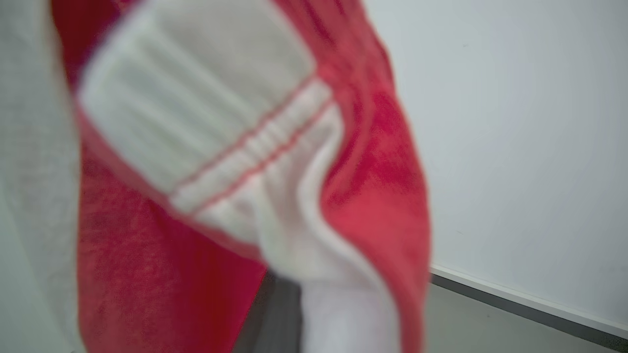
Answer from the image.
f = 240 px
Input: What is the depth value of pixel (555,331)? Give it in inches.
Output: 19.5
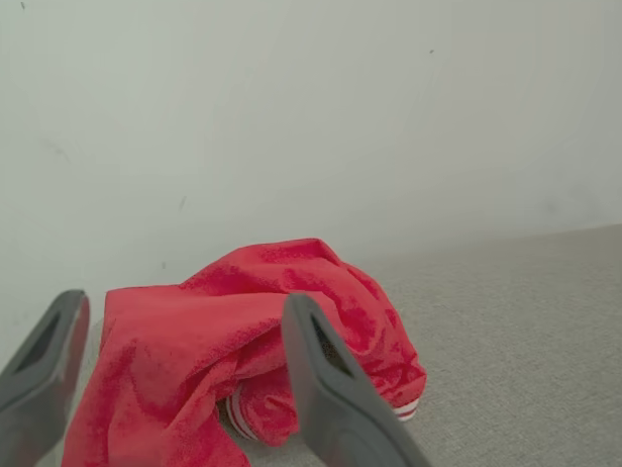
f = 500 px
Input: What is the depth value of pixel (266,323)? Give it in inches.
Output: 9.0
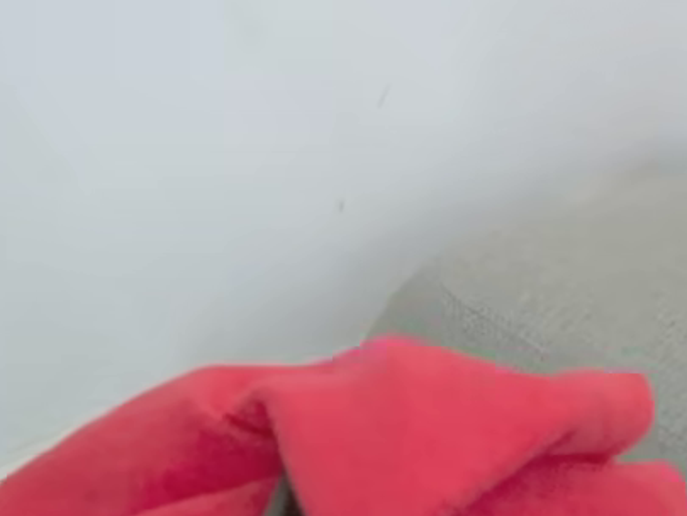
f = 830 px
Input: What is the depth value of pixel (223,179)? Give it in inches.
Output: 28.1
